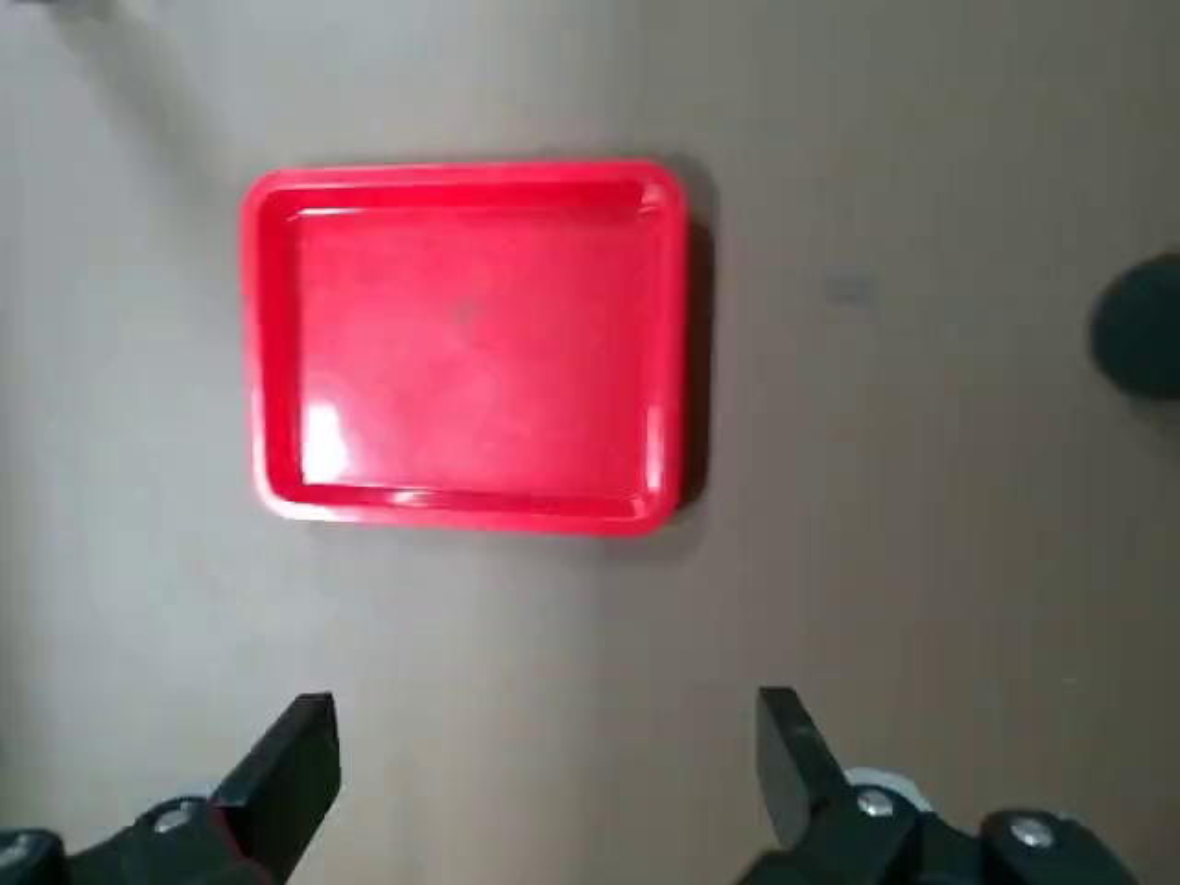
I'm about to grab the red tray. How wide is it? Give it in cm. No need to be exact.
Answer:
about 35 centimetres
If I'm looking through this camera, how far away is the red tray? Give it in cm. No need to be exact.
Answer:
about 55 centimetres
